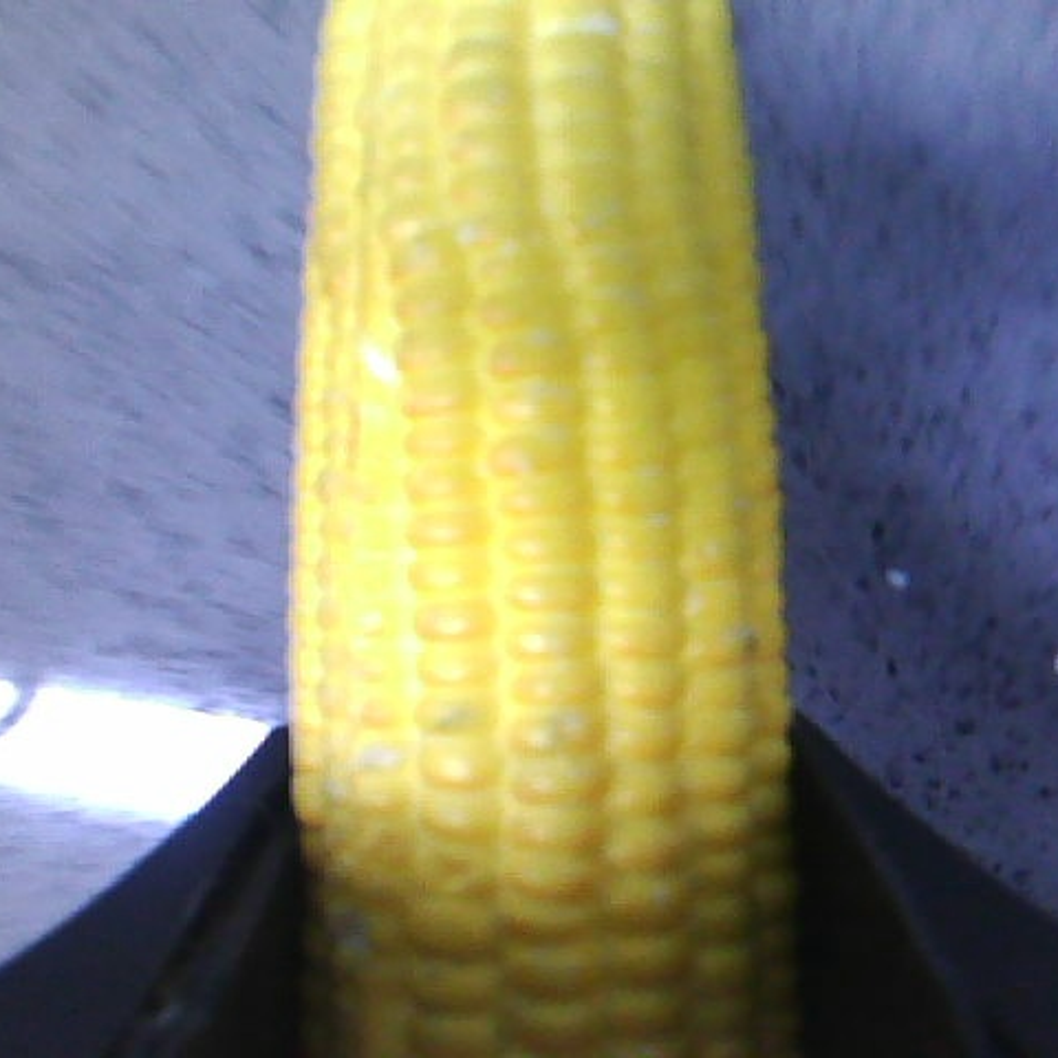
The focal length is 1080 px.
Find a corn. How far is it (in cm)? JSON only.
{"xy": [538, 671], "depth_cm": 8.0}
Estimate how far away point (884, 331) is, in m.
0.178
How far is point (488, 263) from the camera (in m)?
0.083
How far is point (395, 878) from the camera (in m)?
0.082
